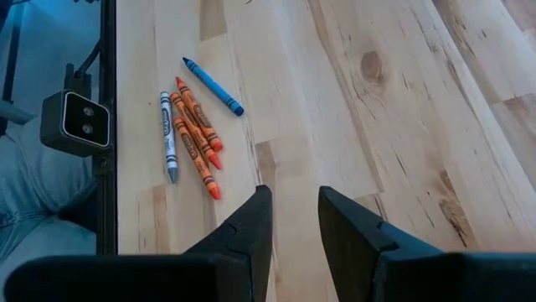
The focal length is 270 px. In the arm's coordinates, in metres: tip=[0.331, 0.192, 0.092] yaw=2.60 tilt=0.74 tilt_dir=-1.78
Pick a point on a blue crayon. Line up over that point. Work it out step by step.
Blue crayon: at (229, 101)
Where the gripper would land: (327, 218)
Gap right in the image ≈ -0.078 m
Gap up in the image ≈ 0.102 m
Image right, in the arm's axes = (cos(yaw), sin(yaw)) = (cos(2.60), sin(2.60)) = (-0.857, 0.516)
Image up, in the arm's axes = (-sin(yaw), cos(yaw)) = (-0.516, -0.857)
Move = gap right × image right + gap up × image up = -0.078 × (-0.857, 0.516) + 0.102 × (-0.516, -0.857) = (0.014, -0.128) m
Target = tip + move = (0.331, 0.192) + (0.014, -0.128) = (0.345, 0.064) m
Length of the move = √(0.014² + (-0.128)²) = 0.129 m
Lined up already (within 0.02 m)? 0.129 ≥ 0.02, so no
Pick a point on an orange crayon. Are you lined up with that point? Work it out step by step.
Orange crayon: at (211, 184)
Where the gripper would land: (327, 218)
Gap right in the image ≈ -0.091 m
Gap up in the image ≈ 0.028 m
Image right, in the arm's axes = (cos(yaw), sin(yaw)) = (cos(2.60), sin(2.60)) = (-0.857, 0.516)
Image up, in the arm's axes = (-sin(yaw), cos(yaw)) = (-0.516, -0.857)
Move = gap right × image right + gap up × image up = -0.091 × (-0.857, 0.516) + 0.028 × (-0.516, -0.857) = (0.064, -0.071) m
Target = tip + move = (0.331, 0.192) + (0.064, -0.071) = (0.395, 0.121) m
Length of the move = √(0.064² + (-0.071)²) = 0.096 m
Lined up (within 0.02 m)? 0.096 ≥ 0.02, so no
